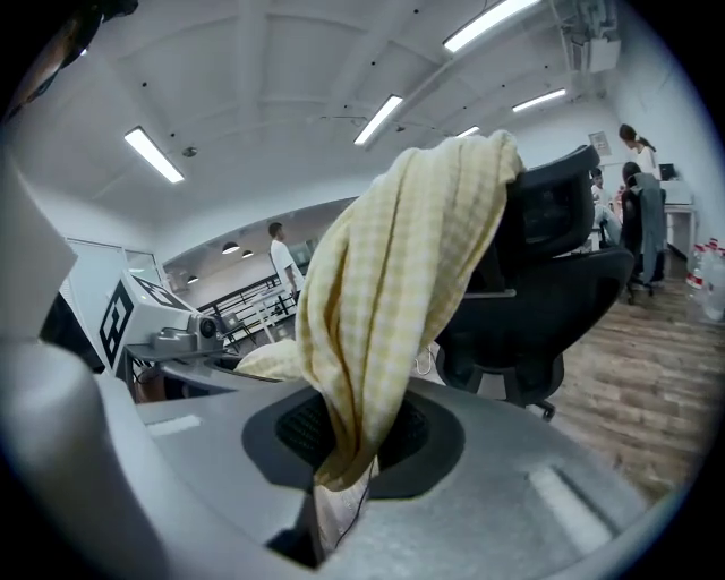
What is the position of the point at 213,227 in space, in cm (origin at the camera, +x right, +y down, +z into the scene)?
(-275.2, -111.0, 256.8)

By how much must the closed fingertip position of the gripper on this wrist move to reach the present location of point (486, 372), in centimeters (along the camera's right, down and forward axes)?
(35.7, 18.4, 26.6)

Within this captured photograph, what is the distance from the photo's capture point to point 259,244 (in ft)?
14.661

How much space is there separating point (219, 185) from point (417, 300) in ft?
13.296

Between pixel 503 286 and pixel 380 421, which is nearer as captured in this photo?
pixel 380 421

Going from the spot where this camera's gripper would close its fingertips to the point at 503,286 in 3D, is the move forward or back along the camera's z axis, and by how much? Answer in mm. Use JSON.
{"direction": "forward", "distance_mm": 62}

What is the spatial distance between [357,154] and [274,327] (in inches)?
169.38

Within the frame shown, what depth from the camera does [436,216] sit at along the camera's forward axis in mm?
72

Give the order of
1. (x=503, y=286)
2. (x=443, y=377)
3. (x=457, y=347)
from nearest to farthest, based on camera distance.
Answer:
1. (x=503, y=286)
2. (x=457, y=347)
3. (x=443, y=377)

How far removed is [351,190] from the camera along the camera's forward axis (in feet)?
12.171

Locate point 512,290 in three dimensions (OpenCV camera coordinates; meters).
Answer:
(0.200, 0.007, 0.177)

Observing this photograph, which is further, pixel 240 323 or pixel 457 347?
pixel 240 323

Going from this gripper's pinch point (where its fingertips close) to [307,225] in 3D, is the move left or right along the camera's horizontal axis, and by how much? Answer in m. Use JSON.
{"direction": "left", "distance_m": 1.389}

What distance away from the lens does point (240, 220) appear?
2797 mm

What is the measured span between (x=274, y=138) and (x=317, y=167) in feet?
3.575

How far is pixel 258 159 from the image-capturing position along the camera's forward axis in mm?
2628

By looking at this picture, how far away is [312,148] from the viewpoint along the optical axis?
3033mm

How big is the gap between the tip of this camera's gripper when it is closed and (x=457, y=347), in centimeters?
51.3

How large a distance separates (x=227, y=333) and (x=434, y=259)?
10.519ft

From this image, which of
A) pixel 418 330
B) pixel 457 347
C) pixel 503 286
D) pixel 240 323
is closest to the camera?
pixel 418 330

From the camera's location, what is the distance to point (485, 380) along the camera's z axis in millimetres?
404

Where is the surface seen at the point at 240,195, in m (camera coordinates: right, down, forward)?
(-2.272, -1.741, 2.681)

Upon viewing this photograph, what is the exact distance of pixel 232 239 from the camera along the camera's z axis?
3890 millimetres

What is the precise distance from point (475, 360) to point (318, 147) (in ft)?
14.332

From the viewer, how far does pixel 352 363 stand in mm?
79

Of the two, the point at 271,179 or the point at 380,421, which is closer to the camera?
the point at 380,421

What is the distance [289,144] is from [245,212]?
169.1 centimetres
